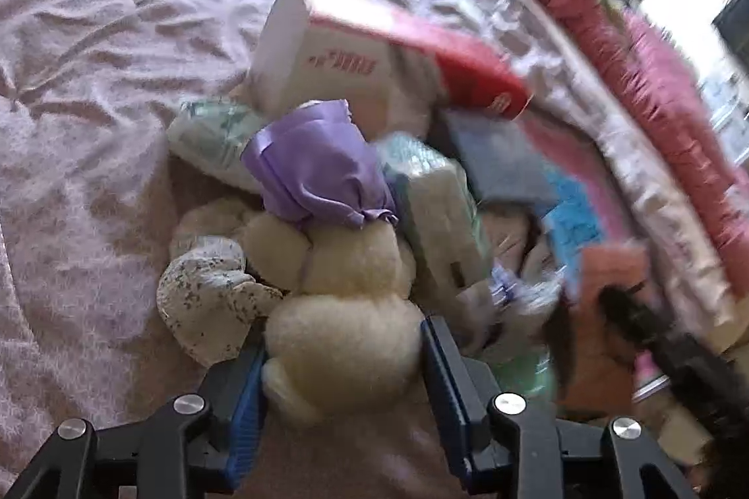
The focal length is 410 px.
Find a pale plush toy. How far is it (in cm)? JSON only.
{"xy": [342, 337], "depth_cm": 10.0}
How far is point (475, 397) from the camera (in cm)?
7.8
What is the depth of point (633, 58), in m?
0.90
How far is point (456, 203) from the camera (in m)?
0.13
